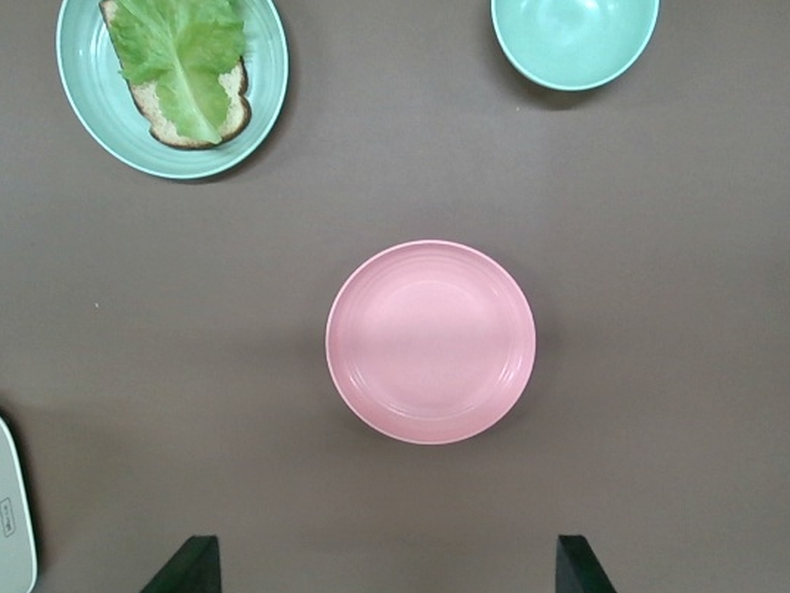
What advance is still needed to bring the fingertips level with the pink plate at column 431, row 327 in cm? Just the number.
40.0
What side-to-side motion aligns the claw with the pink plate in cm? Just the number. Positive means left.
-1.6
